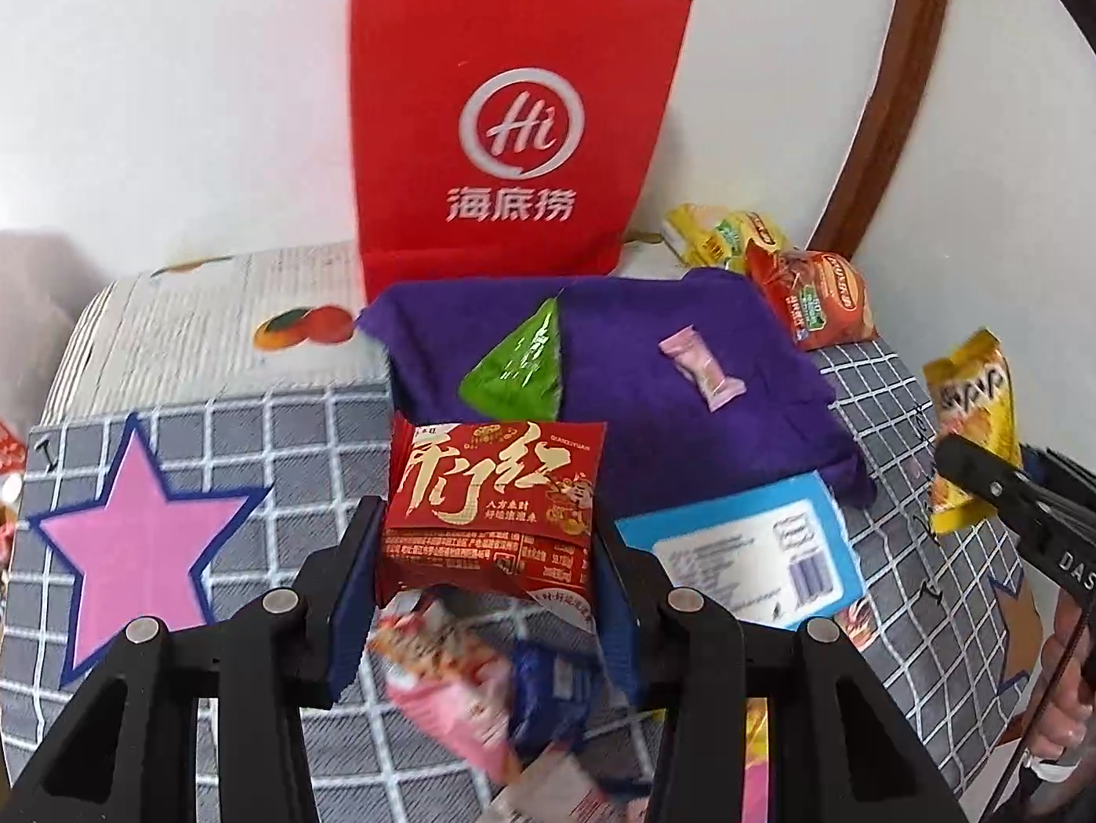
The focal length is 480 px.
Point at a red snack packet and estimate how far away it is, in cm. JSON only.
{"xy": [491, 508], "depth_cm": 10.0}
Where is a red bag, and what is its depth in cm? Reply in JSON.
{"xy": [509, 86], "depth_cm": 26.3}
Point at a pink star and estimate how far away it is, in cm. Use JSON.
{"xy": [138, 547], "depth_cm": 22.6}
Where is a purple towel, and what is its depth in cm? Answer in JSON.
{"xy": [669, 451], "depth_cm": 31.2}
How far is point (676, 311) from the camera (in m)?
0.392
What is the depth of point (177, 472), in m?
0.262
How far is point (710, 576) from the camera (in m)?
0.198
